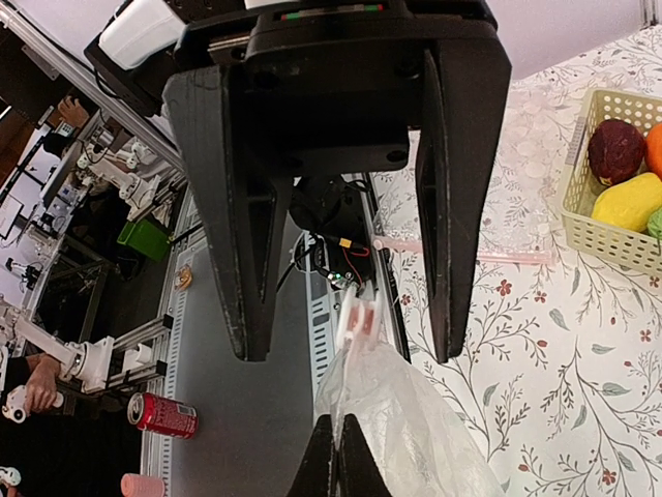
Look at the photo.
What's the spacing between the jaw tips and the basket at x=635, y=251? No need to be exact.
approx. 0.35 m
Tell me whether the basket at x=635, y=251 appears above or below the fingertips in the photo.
above
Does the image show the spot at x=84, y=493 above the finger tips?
no
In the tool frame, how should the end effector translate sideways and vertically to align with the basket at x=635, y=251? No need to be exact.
right 0.31 m and down 0.03 m
